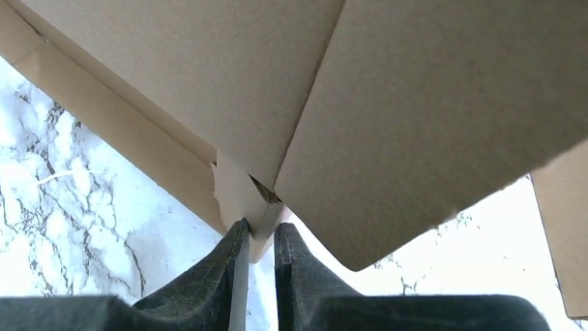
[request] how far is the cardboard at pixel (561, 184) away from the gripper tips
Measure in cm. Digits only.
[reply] 23.5
